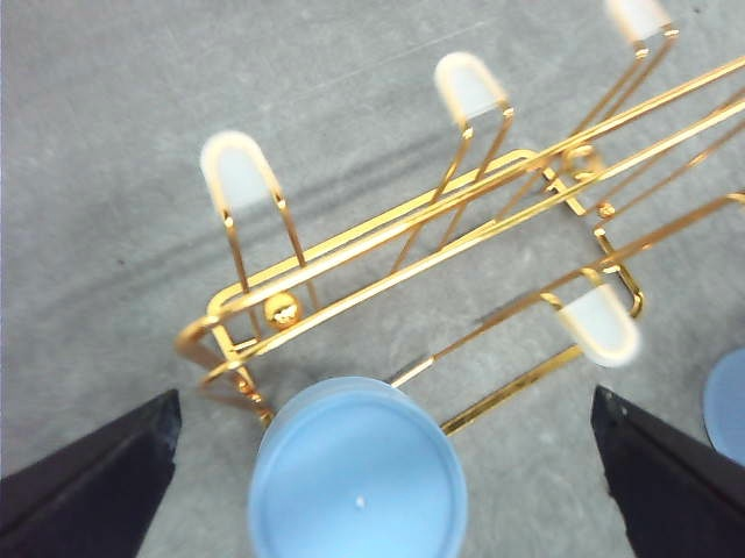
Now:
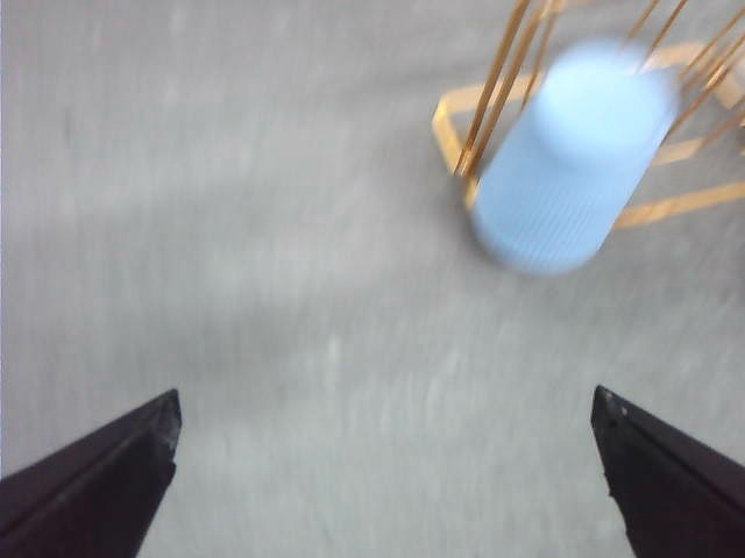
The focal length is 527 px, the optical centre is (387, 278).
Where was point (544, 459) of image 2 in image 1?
out of view
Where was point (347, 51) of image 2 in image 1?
[71, 246]
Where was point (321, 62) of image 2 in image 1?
[34, 271]
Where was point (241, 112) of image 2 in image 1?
out of view
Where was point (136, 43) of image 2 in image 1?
out of view
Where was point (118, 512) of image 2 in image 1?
on the gripper
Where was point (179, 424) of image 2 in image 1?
on the gripper
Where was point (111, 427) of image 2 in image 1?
on the gripper
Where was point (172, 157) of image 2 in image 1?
out of view
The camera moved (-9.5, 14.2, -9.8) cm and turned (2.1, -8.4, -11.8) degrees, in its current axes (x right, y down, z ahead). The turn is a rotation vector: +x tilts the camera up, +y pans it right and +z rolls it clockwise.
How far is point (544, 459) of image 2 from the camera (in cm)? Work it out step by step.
In image 1: out of view, so can't triangulate
Depth by eye: about 32.5 cm
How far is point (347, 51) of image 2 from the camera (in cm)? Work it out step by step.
In image 1: (71, 246)
Lens distortion: small
Corrected for the turn = (71, 246) rotated by (-2.1, 8.4, 11.8) degrees = (179, 215)
Shift in x = 179 - 347 = -168 px
Pixels from centre = 179 - 387 = -208 px
Depth = (focal length * move right - pixels from centre * move ahead) / shift = (527 * (-9.5) - (-208) * (-9.8)) / (-168) = (-5006.5 - 2038.4) / (-168) = -7044.9 / (-168) = 41.9 cm
